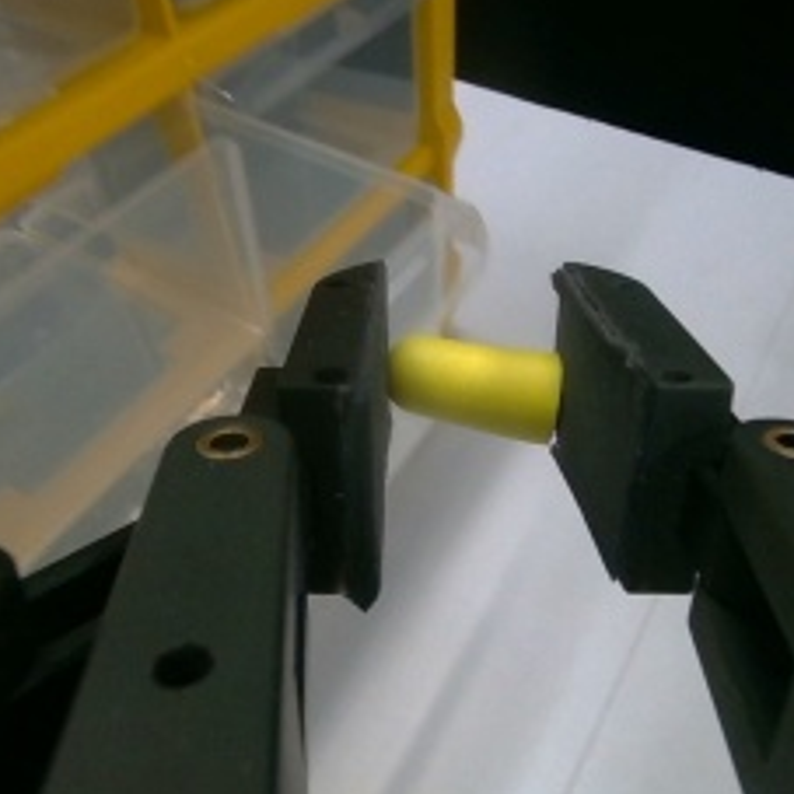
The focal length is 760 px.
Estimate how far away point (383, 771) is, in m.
0.277
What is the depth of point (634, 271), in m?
0.451
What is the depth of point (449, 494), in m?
0.353
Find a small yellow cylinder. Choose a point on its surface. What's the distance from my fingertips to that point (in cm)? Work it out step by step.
Where the fingertips would meet: pixel (453, 362), depth ≈ 10.8 cm
Small yellow cylinder: pixel (477, 386), depth ≈ 9.6 cm
Ahead = object depth − fingertip depth = 9.6 − 10.8 = -1.2 cm
Right of the fingertips ≈ 0.2 cm
Down from the fingertips ≈ 0.3 cm
Distance = √(ahead² + right² + down²) = √((-1.2)² + 0.2² + 0.3²) = 1.3 cm
